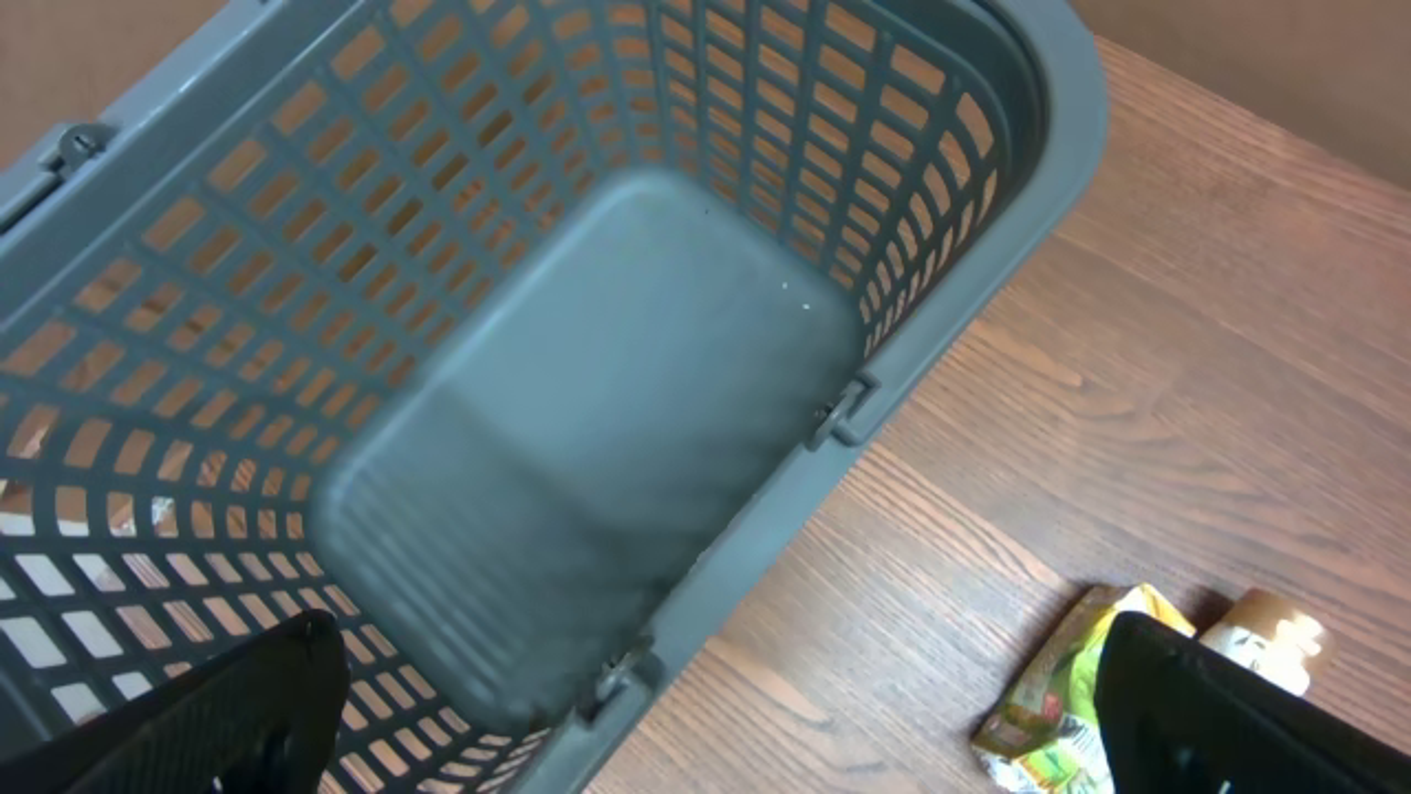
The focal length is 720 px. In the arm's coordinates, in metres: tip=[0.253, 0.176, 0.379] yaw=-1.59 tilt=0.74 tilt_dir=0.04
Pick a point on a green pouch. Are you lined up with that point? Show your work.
Green pouch: at (1068, 689)
Going straight down, the gripper lands at: (736, 616)
Offset right in the image ≈ 0.185 m
Offset up in the image ≈ -0.036 m
Image right, in the arm's axes = (cos(yaw), sin(yaw)) = (cos(-1.59), sin(-1.59)) = (-0.019, -1.000)
Image up, in the arm's axes = (-sin(yaw), cos(yaw)) = (1.000, -0.019)
Move = offset right × image right + offset up × image up = 0.185 × (-0.019, -1.000) + (-0.036) × (1.000, -0.019) = (-0.040, -0.184) m
New position = tip + move = (0.253, 0.176) + (-0.040, -0.184) = (0.213, -0.008) m
Length of the move = √((-0.040)² + (-0.184)²) = 0.188 m
Lined up (within 0.02 m)? 0.188 ≥ 0.02, so no
